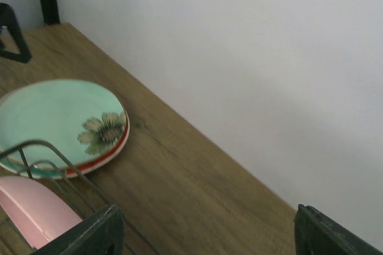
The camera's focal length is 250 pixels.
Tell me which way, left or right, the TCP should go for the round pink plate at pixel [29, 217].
Left for the round pink plate at pixel [29, 217].
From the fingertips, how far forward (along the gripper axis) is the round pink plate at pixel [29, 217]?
About 54 mm, forward only.
